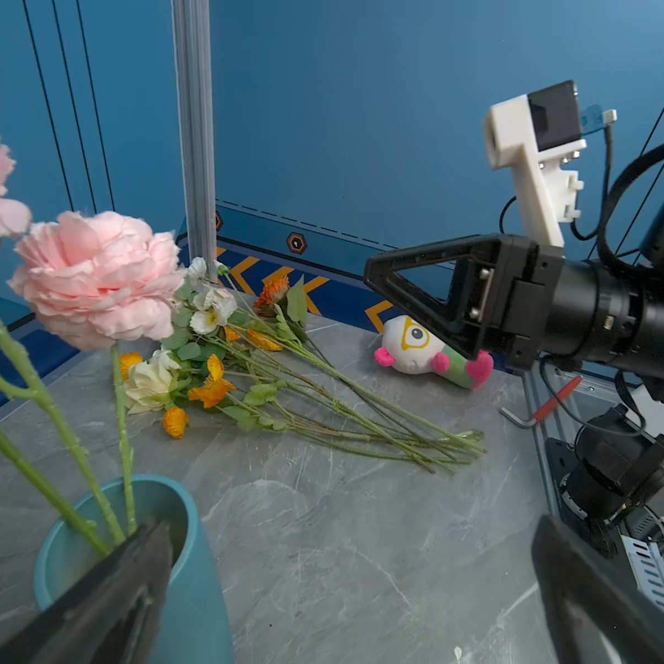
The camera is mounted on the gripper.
Suppose a fan blew on the orange bloom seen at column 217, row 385 from the side that faces the centre of the picture. Which way would it get pushed, right or left?
=> left
As the camera sees it, are both 'the gripper isn't left of the orange bloom' and 'the orange bloom isn't right of the gripper' true?
=> yes
Suppose the blue vase gets flicked horizontally so it leaves the picture as soon as possible. Does it go right or left?
=> left
If the two objects were actually the same size, which would look bigger in the image, the orange bloom or the blue vase?
=> the blue vase
Relative to the orange bloom, does the blue vase belong to the background or the foreground of the shot?
=> the foreground
